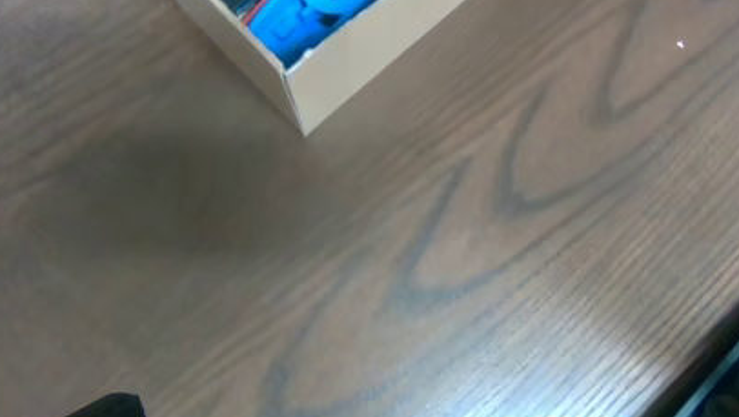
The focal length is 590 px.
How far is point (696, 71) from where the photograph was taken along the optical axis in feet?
1.371

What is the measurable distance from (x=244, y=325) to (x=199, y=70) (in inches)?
7.12

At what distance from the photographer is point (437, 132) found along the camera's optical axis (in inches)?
16.19

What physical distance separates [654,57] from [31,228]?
44.8cm

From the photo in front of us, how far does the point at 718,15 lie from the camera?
1.405 feet

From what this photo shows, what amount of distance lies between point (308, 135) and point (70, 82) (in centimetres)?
17.0

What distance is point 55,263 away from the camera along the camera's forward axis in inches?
15.60

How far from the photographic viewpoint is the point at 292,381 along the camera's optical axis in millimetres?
374

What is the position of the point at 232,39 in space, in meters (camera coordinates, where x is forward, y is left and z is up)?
(0.358, 0.080, 0.100)

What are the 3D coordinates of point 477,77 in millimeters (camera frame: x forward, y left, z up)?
(420, -78, 94)

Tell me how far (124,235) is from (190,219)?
4.3 centimetres

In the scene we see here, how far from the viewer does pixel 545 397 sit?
0.367m

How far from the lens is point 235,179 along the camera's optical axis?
0.406 metres

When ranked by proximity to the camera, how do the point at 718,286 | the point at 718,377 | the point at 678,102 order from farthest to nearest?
the point at 678,102 > the point at 718,286 > the point at 718,377

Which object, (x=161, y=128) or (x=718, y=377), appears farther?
(x=161, y=128)

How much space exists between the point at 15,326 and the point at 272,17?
259 mm

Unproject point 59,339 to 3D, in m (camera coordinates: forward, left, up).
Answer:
(0.385, 0.194, -0.083)

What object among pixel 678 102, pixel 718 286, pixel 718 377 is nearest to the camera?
pixel 718 377

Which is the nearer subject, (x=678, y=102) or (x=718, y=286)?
(x=718, y=286)

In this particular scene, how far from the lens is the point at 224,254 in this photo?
0.395 m

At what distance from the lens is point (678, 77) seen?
417mm

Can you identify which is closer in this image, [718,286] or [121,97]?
[718,286]

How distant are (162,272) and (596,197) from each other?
0.963 ft
